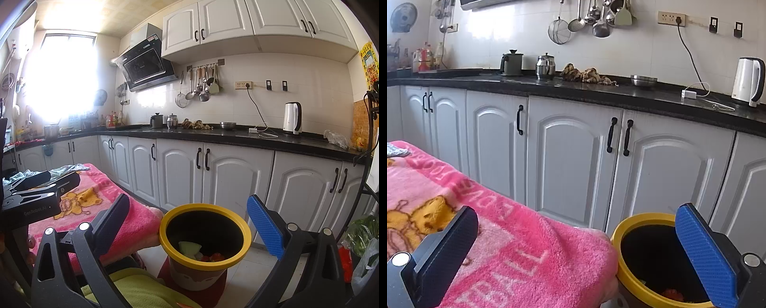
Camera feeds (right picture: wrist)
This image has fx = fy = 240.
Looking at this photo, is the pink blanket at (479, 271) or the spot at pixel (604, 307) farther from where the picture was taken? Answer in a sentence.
Between the pink blanket at (479, 271) and the spot at pixel (604, 307), the greater distance from the camera belongs to the spot at pixel (604, 307).
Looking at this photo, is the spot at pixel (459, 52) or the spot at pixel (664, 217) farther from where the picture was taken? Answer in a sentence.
Between the spot at pixel (459, 52) and the spot at pixel (664, 217), the greater distance from the camera belongs to the spot at pixel (459, 52).
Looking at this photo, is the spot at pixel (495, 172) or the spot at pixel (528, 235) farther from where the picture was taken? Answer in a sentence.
Between the spot at pixel (495, 172) and the spot at pixel (528, 235), the greater distance from the camera belongs to the spot at pixel (495, 172).
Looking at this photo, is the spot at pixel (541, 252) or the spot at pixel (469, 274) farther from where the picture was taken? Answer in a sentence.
Between the spot at pixel (541, 252) and the spot at pixel (469, 274), the greater distance from the camera belongs to the spot at pixel (541, 252).
